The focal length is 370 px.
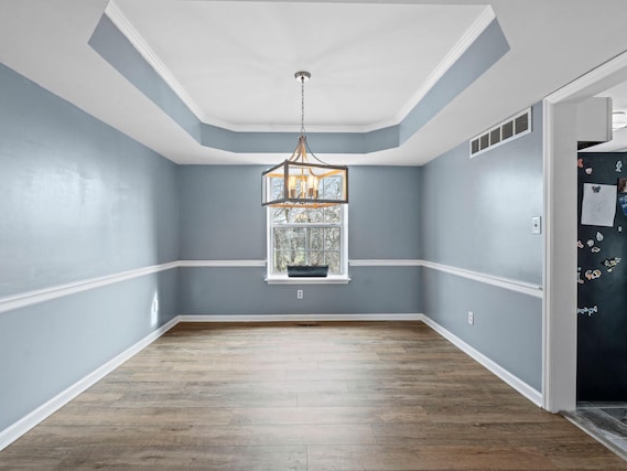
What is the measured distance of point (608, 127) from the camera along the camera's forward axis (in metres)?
2.73

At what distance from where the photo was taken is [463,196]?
396 cm

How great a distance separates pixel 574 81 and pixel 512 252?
1298 millimetres

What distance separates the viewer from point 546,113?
263cm

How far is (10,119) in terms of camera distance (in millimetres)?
2179

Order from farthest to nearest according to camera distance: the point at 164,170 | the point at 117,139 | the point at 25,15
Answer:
the point at 164,170 > the point at 117,139 > the point at 25,15

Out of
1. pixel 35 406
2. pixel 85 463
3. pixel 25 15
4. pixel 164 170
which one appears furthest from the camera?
pixel 164 170

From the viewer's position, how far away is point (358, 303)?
17.0 ft

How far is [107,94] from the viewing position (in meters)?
2.58

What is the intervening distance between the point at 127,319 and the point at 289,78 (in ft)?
8.99

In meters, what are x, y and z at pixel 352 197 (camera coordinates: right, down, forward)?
(0.54, -0.53, 5.20)

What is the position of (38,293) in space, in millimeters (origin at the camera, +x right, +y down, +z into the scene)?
(-1803, 381, 2377)

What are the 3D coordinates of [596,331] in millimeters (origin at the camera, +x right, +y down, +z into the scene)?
(2053, 695, 2732)

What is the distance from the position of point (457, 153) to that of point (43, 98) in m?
3.77

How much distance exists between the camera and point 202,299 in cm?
509

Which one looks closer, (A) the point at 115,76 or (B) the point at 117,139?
(A) the point at 115,76

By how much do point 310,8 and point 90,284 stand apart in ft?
8.55

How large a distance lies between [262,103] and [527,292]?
288 cm

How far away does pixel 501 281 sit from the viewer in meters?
3.19

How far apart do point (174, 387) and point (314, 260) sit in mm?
2777

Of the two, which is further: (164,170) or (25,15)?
(164,170)

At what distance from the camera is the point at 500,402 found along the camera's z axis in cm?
274

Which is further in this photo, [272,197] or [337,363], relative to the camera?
[272,197]
